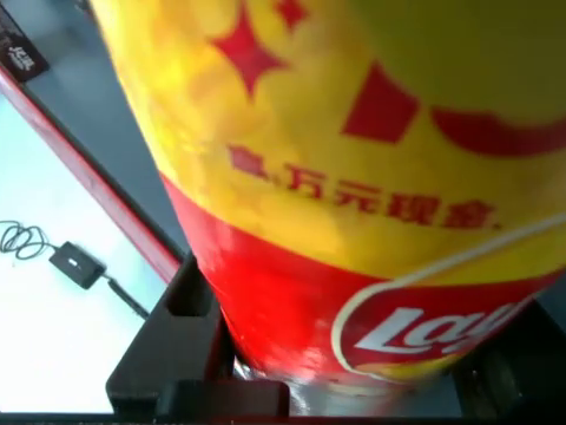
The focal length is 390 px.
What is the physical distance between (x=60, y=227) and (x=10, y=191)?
13.89 inches

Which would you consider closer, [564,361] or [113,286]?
[564,361]

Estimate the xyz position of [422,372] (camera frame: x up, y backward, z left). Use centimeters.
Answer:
(-3.1, -7.3, -2.7)

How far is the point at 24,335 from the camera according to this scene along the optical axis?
1.366 meters

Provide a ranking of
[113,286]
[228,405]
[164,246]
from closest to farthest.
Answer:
1. [228,405]
2. [164,246]
3. [113,286]

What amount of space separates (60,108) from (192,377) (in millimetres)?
492

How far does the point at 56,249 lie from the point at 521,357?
169.7 cm

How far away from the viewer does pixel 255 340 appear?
0.248ft

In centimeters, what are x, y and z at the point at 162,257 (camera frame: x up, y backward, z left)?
(-4.1, -35.7, 10.8)

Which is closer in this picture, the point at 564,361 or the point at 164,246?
the point at 564,361

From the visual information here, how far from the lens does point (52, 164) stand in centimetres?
172.0

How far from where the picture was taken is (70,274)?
1442mm

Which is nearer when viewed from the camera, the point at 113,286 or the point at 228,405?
the point at 228,405

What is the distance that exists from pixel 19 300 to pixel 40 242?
223mm

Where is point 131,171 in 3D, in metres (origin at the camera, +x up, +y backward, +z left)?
(0.041, -0.399, 0.152)

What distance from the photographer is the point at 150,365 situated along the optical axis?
76 mm

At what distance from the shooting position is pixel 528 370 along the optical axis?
0.229ft

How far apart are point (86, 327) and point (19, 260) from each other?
0.435 m

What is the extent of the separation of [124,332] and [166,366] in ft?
4.489

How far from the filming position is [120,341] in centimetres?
128.3

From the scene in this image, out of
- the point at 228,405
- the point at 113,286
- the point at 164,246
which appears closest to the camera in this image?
the point at 228,405

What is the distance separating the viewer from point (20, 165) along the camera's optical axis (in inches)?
69.19

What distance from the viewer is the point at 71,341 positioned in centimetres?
132.2
